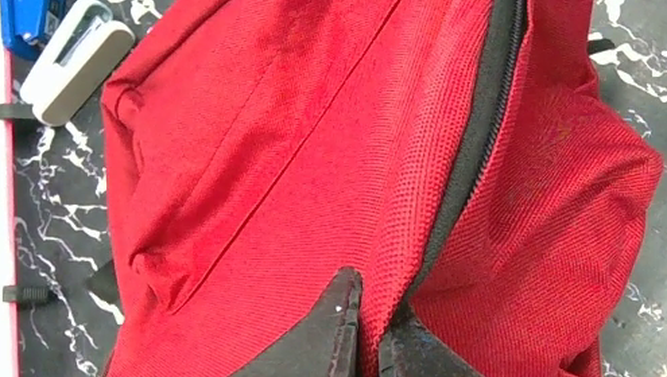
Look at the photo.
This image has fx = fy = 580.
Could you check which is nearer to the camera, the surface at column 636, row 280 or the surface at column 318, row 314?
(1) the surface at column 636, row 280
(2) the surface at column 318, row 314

(2) the surface at column 318, row 314

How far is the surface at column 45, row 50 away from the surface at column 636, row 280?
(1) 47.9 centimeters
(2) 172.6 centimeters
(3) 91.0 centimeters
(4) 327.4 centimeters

(1) 47.9 centimeters

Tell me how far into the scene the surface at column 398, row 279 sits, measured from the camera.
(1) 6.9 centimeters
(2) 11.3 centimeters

(2) 11.3 centimeters

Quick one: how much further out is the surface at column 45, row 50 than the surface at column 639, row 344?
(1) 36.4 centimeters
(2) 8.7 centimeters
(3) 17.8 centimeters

(3) 17.8 centimeters

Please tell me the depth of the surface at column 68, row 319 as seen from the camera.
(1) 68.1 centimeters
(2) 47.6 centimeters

(2) 47.6 centimeters

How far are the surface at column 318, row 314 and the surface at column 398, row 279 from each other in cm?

1.7 centimeters

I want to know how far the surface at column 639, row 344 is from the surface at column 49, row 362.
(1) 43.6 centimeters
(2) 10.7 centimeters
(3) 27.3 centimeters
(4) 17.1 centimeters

(1) 43.6 centimeters

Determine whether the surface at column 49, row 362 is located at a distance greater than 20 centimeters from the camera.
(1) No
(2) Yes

(2) Yes

